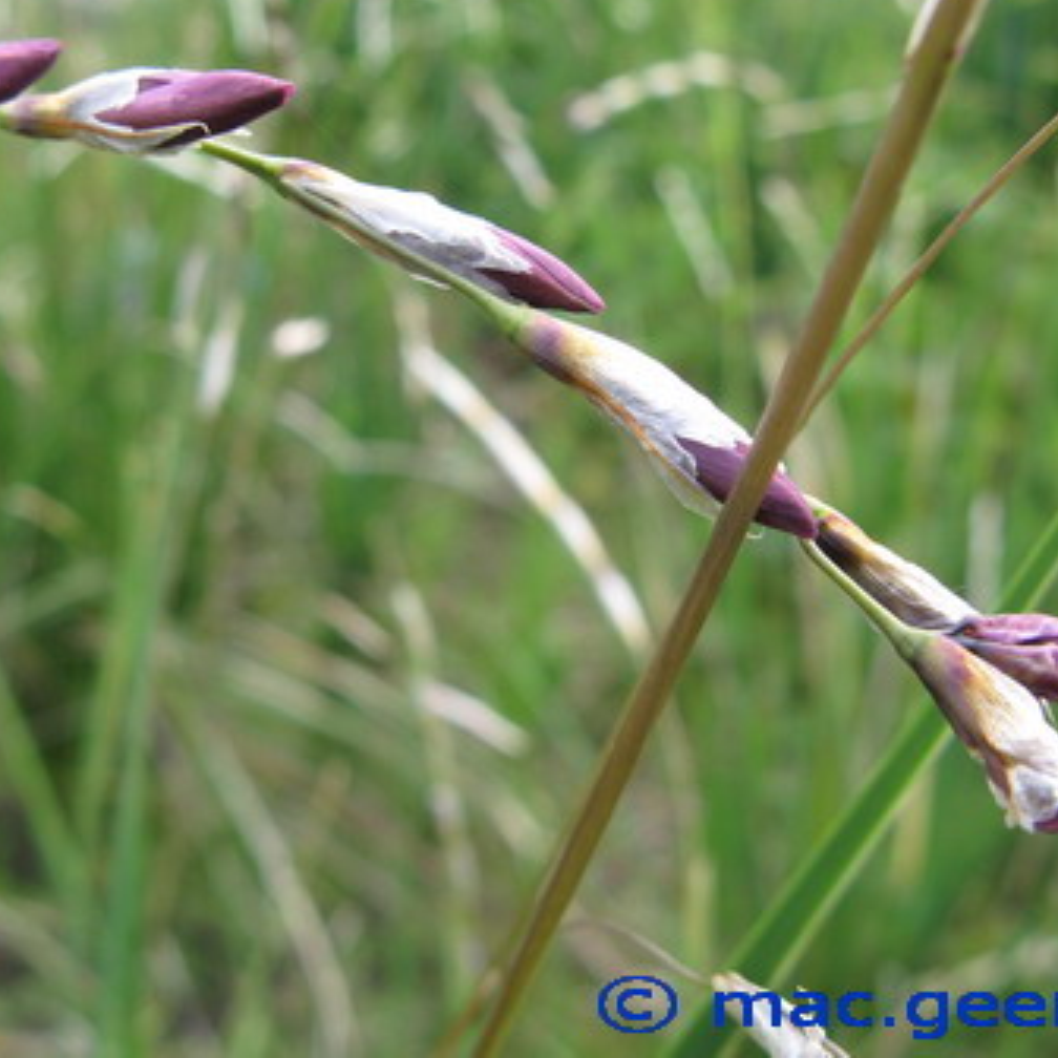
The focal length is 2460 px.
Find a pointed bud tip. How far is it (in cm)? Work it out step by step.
Location: (199, 102)
Opposite edges: (96, 114), (294, 89)
Size in the image = √((294 − 96)² + (114 − 89)²) = 200 px
True size ≈ 1.3 cm
Depth = focal length × true size / size in the image = 2460 × 1.3 / 200 = 16.0 cm
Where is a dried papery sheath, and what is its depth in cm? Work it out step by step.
Location: (436, 237)
Opposite edges: (281, 177), (602, 303)
Size in the image = √((602 − 281)² + (303 − 177)²) = 345 px
True size ≈ 2.2 cm
Depth = focal length × true size / size in the image = 2460 × 2.2 / 345 = 15.7 cm
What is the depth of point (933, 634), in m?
0.151
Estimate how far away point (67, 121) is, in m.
0.164
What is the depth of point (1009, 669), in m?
0.149
